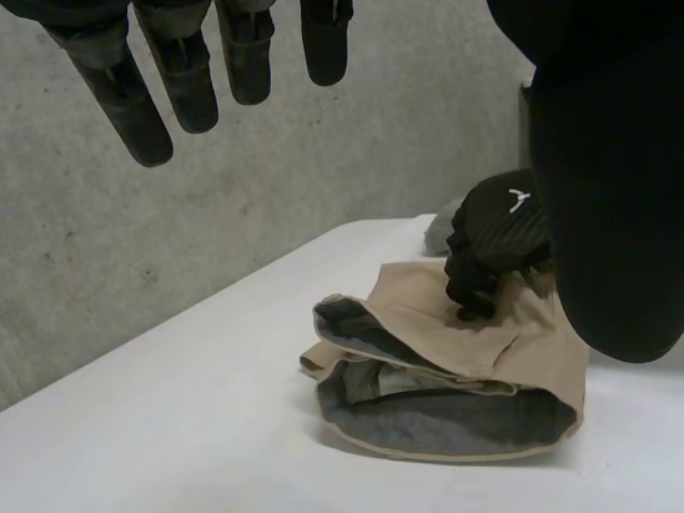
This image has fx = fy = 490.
### quick q: the spot at pixel (558, 512) under 420 millimeters from the cam?
yes

### i need the depth for the spot at pixel (562, 381)
290 millimeters

### Which one is more in the foreground, the spot at pixel (579, 426) or the spot at pixel (121, 234)?
the spot at pixel (579, 426)

### what is distance of the spot at pixel (534, 477) to the camera
284 millimeters

### depth from camera for the spot at pixel (112, 337)
681 millimeters

### Say how far the spot at pixel (121, 234) is from the spot at pixel (348, 466).
507 millimeters

### Measure the spot at pixel (534, 477) to the spot at pixel (112, 337), straight line.
590 millimeters

